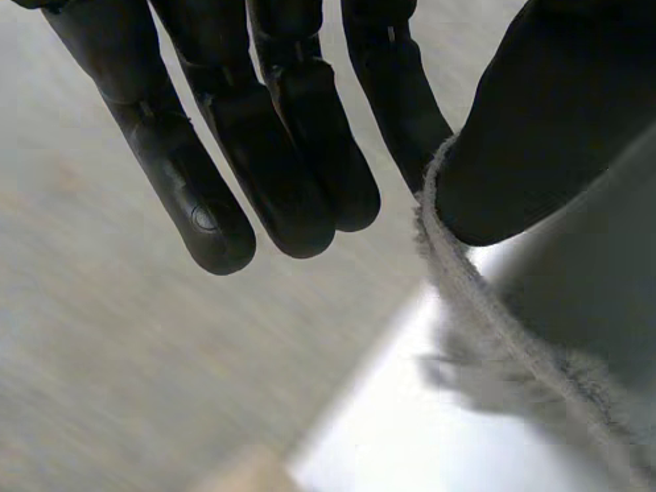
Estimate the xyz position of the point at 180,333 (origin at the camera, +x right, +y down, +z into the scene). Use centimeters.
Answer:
(-16.8, 10.0, 59.8)

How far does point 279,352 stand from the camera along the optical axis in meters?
0.615

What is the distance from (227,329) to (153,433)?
14.3 cm

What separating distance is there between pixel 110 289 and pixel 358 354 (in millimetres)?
294

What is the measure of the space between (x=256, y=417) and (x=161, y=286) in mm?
188

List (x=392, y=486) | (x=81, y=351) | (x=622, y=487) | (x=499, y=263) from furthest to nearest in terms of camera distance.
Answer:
(x=81, y=351) → (x=499, y=263) → (x=392, y=486) → (x=622, y=487)

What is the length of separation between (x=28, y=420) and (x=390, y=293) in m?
0.428

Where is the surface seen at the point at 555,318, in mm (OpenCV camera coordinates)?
(159, 51, 353)

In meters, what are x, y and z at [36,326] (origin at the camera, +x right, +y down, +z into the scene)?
(-0.316, 0.088, 0.575)

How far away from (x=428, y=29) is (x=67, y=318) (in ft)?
1.785

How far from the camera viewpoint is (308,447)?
615 millimetres

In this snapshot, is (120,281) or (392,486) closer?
(392,486)

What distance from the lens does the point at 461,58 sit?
653 millimetres

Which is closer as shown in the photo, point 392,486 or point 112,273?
point 392,486

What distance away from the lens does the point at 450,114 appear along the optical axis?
2.134ft

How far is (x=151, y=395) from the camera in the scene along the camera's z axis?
0.592 metres

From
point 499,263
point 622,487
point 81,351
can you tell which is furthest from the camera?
point 81,351

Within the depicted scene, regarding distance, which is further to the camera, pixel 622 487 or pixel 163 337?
pixel 163 337

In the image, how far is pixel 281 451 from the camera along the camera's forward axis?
0.614 m

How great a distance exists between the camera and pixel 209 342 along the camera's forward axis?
0.603m

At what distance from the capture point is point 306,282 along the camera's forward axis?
2.036 ft

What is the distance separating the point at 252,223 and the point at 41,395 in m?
0.296

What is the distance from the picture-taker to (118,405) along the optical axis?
1.926 ft
